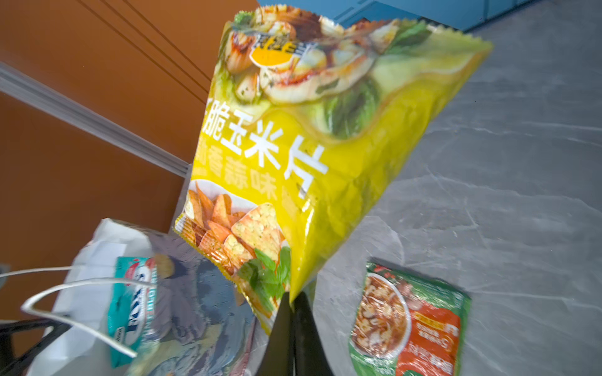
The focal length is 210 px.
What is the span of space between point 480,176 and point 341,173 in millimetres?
336

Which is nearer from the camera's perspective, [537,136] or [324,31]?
[324,31]

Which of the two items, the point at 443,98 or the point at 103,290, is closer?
the point at 443,98

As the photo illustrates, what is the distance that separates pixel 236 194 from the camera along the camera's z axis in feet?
0.343

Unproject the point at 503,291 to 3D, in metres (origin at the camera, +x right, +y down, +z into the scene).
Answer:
(0.244, 0.119, 0.245)

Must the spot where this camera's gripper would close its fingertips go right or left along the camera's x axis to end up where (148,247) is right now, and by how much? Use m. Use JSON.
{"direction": "left", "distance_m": 0.172}

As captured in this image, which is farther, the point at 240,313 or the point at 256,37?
the point at 240,313

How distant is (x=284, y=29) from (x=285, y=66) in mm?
23

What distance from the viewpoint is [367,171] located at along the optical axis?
7.2 centimetres

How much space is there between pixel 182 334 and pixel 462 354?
12.61 inches

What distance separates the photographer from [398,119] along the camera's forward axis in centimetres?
7.0

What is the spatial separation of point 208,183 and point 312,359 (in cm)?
8.9

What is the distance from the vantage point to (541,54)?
0.314 m

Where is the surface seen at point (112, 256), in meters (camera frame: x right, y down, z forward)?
(-0.266, 0.101, 0.309)

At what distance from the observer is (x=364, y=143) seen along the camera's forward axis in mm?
72

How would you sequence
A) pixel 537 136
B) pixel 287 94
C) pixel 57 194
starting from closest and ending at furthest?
pixel 287 94 < pixel 537 136 < pixel 57 194

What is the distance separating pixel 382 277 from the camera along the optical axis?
0.306 m

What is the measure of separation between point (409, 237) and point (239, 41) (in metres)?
0.327

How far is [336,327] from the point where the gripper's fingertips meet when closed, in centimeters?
29.2

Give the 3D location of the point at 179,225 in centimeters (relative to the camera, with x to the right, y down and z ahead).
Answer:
(-7.0, 2.5, 13.0)

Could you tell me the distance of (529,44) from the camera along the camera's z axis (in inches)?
12.91

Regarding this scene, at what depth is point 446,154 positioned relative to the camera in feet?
1.093

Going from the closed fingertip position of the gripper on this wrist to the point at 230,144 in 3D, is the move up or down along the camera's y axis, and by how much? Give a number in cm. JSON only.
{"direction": "up", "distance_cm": 6.8}

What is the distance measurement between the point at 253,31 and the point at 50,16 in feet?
1.926

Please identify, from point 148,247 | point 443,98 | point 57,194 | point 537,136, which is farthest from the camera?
point 57,194

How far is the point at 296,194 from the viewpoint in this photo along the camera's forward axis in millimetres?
80

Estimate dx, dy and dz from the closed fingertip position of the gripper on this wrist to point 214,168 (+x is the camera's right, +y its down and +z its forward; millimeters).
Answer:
(-40, -57, 17)
